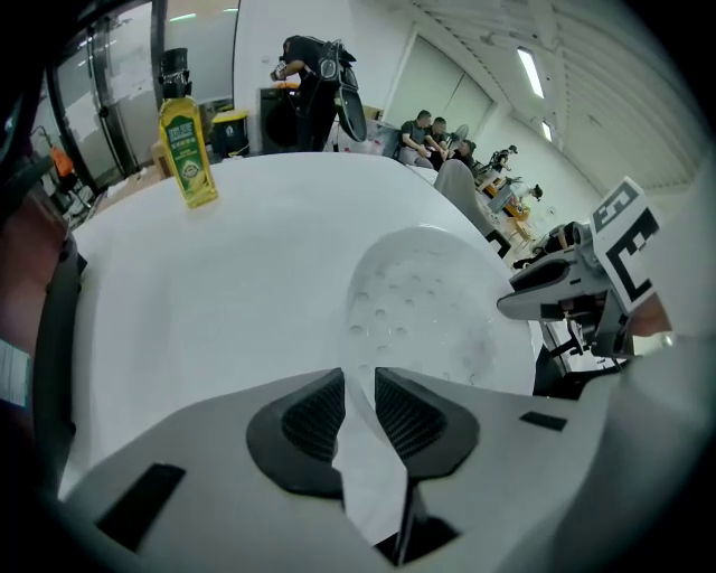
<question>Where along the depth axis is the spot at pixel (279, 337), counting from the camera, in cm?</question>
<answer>12.6 cm</answer>
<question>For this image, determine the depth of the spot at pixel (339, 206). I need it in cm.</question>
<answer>23.4 cm</answer>
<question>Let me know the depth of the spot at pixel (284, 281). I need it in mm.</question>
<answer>152 mm</answer>
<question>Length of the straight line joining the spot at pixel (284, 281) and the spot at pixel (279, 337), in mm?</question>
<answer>53 mm</answer>
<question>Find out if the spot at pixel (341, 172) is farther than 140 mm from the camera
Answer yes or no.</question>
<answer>yes</answer>
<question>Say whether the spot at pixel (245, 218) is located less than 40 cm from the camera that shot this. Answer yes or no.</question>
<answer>yes</answer>
